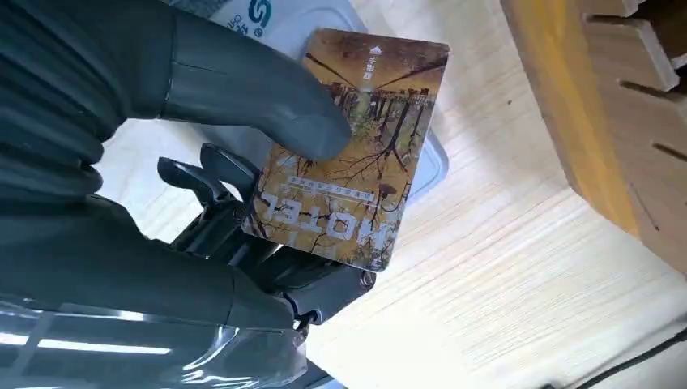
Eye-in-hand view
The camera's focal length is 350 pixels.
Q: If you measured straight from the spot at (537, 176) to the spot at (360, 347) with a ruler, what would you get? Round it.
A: Going straight from the spot at (537, 176) to the spot at (360, 347) covers 19 centimetres.
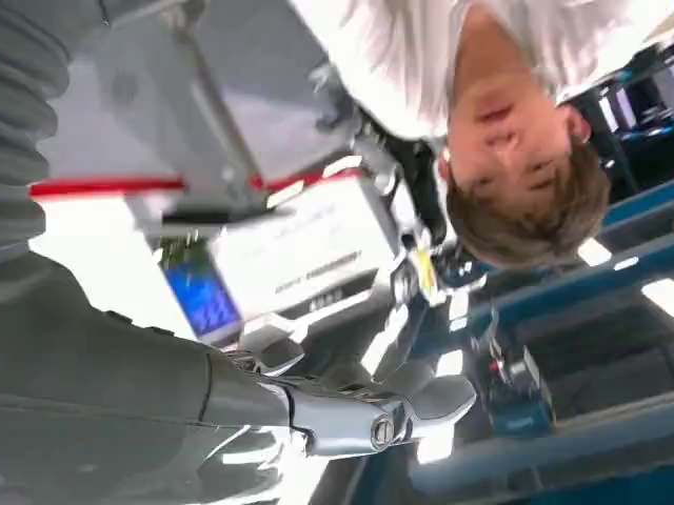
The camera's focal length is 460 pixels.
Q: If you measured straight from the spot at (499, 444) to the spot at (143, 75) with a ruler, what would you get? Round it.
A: Going straight from the spot at (499, 444) to the spot at (143, 75) covers 212 centimetres.
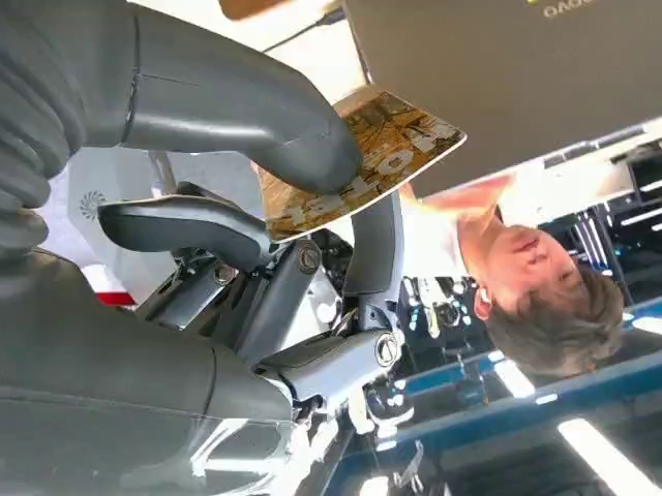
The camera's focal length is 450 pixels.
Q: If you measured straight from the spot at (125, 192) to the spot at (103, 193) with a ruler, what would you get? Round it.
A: Going straight from the spot at (125, 192) to the spot at (103, 193) covers 6 centimetres.
